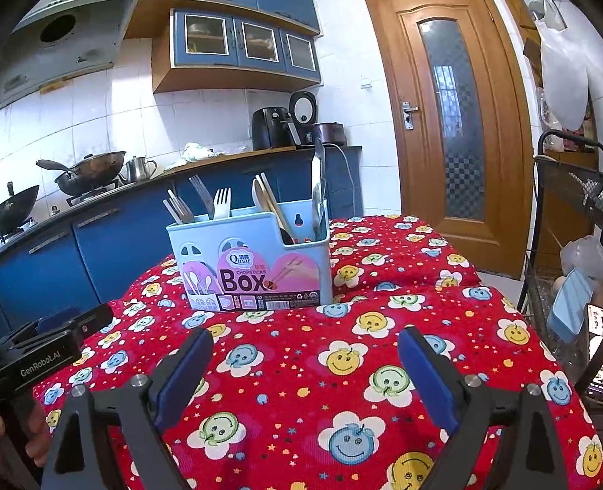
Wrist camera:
The utensil holder at 249,259 — depth? Answer in a sentence.
From the viewpoint of this photo, the utensil holder at 249,259 is 255 millimeters away.
From this vantage point, how far off is the spot at pixel 384,263? Answer in a sentence.
Measured from the camera, the spot at pixel 384,263 is 326 millimeters away.
Need the closer of the red tablecloth at 344,384 and the spot at pixel 318,320 to the camera. Answer in a sentence.
Checking the red tablecloth at 344,384 against the spot at pixel 318,320, the one with less depth is the red tablecloth at 344,384.
What distance is the spot at pixel 491,197 from the camera at? Answer in a sentence.
The estimated depth of the spot at pixel 491,197 from the camera is 1095 millimeters.
The spot at pixel 158,203 and the spot at pixel 495,240: which one is nearer to the camera? Answer in a sentence.
Of the spot at pixel 158,203 and the spot at pixel 495,240, the camera is closer to the spot at pixel 158,203.
How far away from the viewer does the spot at pixel 394,73 sit? Answer in a sentence.
The depth at the spot at pixel 394,73 is 1177 millimeters.
